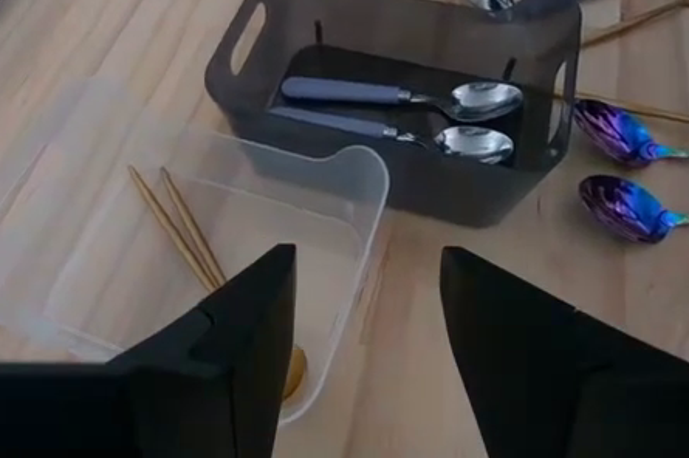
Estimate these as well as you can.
[request] If I drag the slim bluish-silver handle at [302, 88] straight away from the silver spoon at [480, 102], which way does it move in the image, left or right?
[reply] left
[request] Suppose the image is mirrored so that its top and bottom trade places. Is the silver spoon at [480, 102] then on the right or left side?
[reply] right
